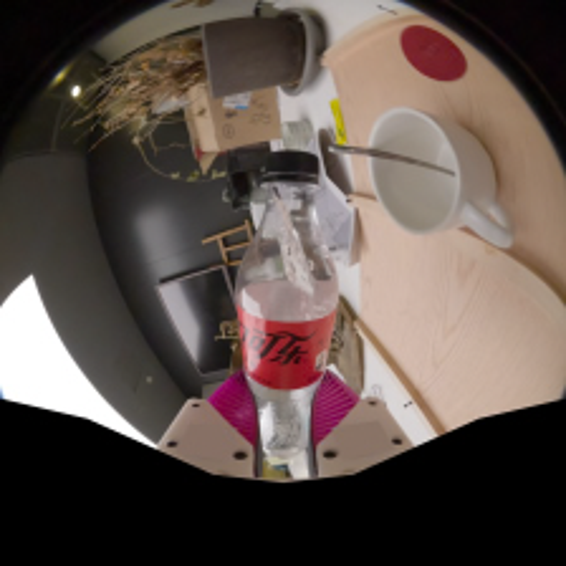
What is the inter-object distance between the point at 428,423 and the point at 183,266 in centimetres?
257.6

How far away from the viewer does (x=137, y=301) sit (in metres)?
2.376

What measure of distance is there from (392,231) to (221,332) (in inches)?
105.55

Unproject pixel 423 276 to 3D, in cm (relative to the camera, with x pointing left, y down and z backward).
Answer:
(-17.4, -0.6, -23.7)

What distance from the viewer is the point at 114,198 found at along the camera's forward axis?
6.111ft

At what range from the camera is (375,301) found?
38.5 centimetres

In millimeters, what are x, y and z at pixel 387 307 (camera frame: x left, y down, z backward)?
(-175, 43, -344)

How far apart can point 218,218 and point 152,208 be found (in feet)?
2.603

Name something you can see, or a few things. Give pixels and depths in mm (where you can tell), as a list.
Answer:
- red label (289,332): 93 mm
- worktop (415,291): 261 mm
- small wooden box (248,120): 537 mm
- clear plastic bottle (284,304)
- white cup (408,195): 148 mm

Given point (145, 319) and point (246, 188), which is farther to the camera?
point (145, 319)

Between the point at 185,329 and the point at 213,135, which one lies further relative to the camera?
the point at 185,329

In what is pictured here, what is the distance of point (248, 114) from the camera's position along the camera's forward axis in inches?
20.63

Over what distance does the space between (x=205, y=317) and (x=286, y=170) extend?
8.832ft

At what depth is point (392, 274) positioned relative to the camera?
30.7cm

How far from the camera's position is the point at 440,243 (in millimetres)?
193

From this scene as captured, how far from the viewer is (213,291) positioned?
2.465 metres

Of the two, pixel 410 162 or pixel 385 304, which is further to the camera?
pixel 385 304

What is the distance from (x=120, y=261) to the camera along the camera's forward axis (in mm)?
2147
